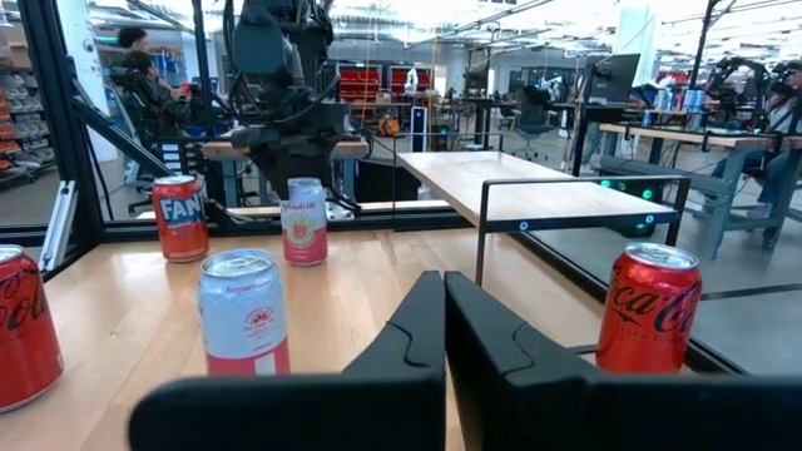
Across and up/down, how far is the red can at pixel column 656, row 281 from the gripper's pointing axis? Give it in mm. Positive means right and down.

+186, +95

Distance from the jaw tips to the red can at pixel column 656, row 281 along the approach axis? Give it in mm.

183

